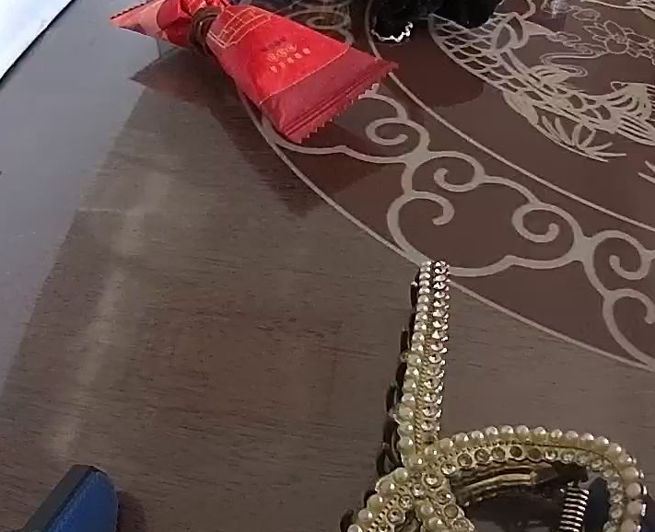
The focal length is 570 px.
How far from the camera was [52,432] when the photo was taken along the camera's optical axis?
121mm

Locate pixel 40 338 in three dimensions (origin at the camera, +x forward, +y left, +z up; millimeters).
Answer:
(137, 77, -18)

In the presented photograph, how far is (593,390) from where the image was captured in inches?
4.84

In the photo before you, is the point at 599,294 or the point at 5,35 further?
the point at 5,35

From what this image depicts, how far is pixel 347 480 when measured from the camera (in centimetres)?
11.3

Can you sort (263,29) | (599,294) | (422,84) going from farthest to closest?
(422,84) > (263,29) > (599,294)

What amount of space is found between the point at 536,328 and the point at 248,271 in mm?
75

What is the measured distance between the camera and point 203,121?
7.35 inches

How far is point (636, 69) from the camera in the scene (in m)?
0.209

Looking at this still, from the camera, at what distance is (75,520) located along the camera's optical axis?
0.089m

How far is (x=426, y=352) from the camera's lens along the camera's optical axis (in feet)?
0.374

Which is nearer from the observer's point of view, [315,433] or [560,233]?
[315,433]

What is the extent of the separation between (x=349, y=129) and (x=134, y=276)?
8.3cm

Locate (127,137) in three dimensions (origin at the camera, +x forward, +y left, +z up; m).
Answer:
(0.184, 0.069, 0.045)

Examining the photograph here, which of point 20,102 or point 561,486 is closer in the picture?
point 561,486

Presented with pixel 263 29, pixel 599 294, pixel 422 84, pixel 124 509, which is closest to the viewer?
pixel 124 509

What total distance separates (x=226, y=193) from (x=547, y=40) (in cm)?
15.5

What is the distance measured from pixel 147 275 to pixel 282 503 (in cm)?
7.2

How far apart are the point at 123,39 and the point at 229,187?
11.8 cm

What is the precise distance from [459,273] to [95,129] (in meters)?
0.136

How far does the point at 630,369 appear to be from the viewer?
0.126m

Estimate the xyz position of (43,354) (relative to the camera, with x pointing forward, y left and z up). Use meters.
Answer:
(0.134, 0.074, -0.022)

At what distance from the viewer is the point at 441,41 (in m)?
0.215
